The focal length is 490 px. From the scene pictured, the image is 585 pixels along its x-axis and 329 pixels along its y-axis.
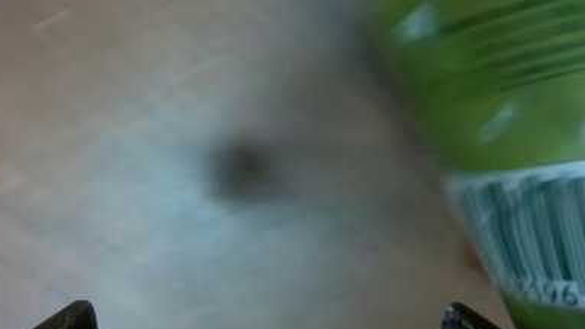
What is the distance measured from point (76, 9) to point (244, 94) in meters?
0.04

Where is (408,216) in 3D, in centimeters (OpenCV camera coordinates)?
(2.5, 1.1, 11.1)

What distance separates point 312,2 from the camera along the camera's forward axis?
3.83 inches

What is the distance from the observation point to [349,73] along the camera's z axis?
10.1 cm

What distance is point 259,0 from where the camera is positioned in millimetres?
99

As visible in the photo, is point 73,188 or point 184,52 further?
point 73,188

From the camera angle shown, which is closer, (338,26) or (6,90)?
(338,26)

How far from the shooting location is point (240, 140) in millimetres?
112

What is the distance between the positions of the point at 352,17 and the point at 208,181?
0.166ft

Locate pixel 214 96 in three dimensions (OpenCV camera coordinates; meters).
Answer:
(-0.018, -0.015, 0.109)

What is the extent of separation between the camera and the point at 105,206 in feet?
0.42

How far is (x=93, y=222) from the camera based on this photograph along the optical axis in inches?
5.13

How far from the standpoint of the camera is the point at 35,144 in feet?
0.41

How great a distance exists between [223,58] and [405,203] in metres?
0.05

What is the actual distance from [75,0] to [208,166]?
0.158ft

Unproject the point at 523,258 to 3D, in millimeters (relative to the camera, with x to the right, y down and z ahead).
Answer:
(31, 13, 68)

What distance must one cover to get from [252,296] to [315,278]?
0.061 feet

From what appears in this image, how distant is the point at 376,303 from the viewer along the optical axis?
12.1cm

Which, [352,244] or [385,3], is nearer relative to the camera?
[385,3]

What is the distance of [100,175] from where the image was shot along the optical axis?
12.4 cm

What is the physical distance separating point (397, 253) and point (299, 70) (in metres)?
0.05
